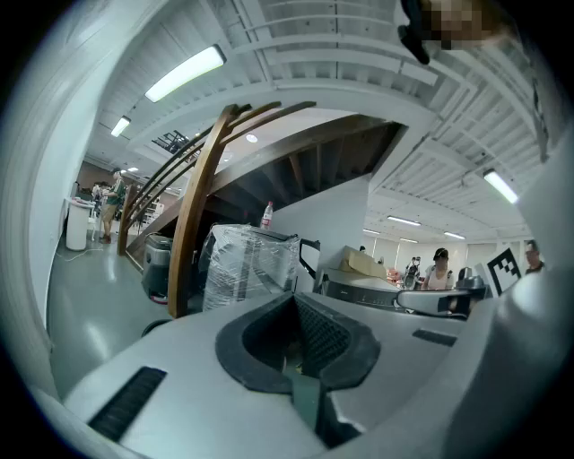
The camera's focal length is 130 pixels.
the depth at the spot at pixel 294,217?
227.8 centimetres
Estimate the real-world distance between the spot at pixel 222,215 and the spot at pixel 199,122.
157.5 centimetres
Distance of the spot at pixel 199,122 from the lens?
156.8 centimetres
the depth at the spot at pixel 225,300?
85.3 centimetres
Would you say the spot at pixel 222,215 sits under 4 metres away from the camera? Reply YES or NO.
YES
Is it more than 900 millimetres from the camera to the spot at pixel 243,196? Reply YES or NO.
YES
